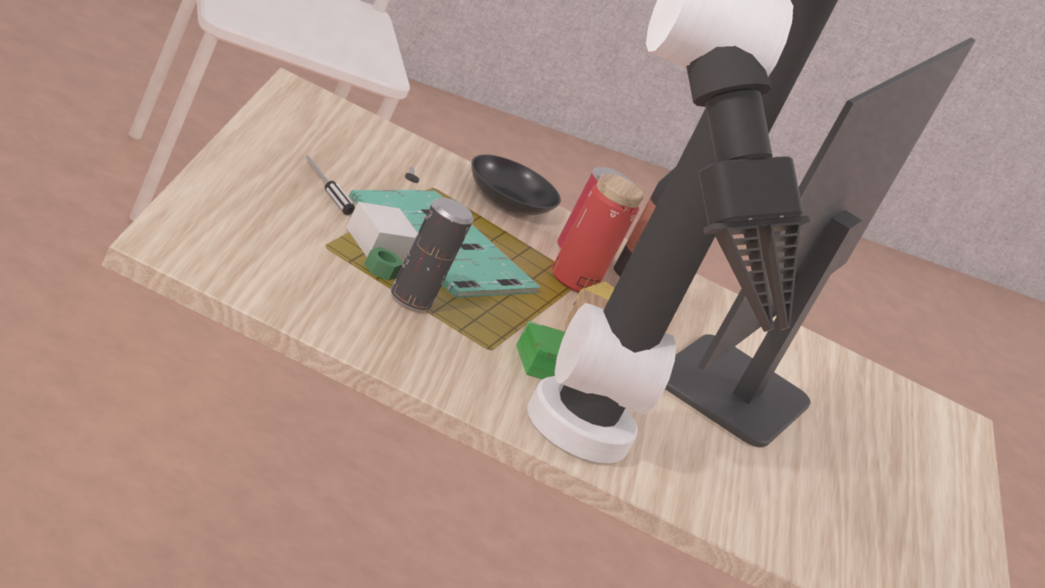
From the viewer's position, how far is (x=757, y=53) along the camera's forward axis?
1964 mm

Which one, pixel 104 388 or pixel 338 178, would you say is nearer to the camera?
pixel 338 178

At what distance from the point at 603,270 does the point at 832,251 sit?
0.324 meters

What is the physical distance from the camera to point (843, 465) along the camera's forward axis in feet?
8.765

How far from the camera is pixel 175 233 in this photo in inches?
95.31

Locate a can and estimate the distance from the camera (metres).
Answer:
[431,254], 2.476 metres

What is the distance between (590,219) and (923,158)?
3.410 metres

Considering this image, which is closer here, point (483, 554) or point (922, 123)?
point (922, 123)

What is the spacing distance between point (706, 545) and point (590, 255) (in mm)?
520

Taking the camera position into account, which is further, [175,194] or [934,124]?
[934,124]

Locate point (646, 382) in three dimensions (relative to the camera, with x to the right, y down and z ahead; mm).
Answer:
(139, 99, 2356)

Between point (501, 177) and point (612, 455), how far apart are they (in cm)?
68.4

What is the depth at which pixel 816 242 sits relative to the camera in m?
2.582

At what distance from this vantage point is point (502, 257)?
2.734 metres

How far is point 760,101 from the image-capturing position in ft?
6.477

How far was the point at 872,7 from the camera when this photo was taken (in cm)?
568.6

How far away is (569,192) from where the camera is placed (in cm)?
536.7

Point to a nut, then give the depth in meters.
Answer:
(384, 263), 2.543 meters

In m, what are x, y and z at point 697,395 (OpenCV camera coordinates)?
(0.219, 0.128, 2.635)
